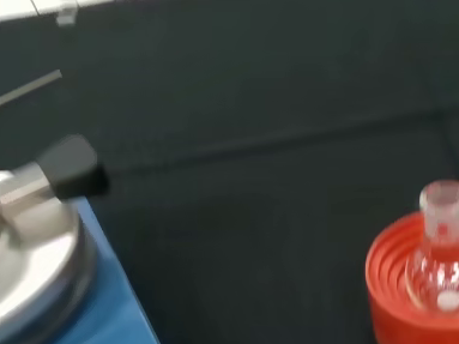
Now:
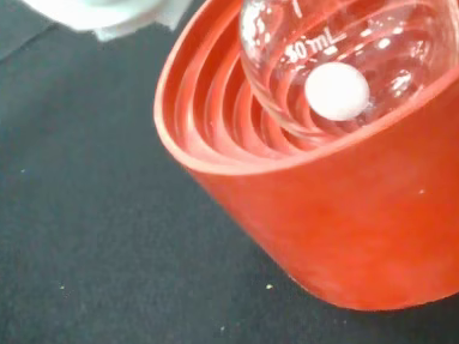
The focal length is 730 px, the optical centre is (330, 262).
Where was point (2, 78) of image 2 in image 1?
[169, 173]
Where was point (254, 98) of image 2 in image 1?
[395, 280]
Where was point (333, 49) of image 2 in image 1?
[446, 282]
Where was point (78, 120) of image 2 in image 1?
[241, 228]
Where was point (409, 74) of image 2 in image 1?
out of view
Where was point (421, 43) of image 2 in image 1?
out of view
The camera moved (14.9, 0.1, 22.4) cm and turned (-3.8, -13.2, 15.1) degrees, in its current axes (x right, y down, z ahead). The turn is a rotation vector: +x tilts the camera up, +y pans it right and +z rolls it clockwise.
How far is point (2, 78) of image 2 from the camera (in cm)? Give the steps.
Same point in image 1: (169, 173)
Lens distortion: too large to triangulate
Estimated depth ≈ 36.6 cm
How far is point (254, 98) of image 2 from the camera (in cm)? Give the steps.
Same point in image 1: (395, 280)
Lens distortion: small
Without the rotation = (395, 280) rotated by (3.8, 13.2, -15.1) degrees = (566, 190)
Parallax in x = 566 - 254 = 312 px
Pixels from centre = 566 - 330 = 236 px
Depth = (focal length * move right - pixels from centre * move ahead) / parallax = (730 * 14.9 - 236 * 22.4) / 312 = (10877 - 5286.4) / 312 = 5590.6 / 312 = 17.9 cm
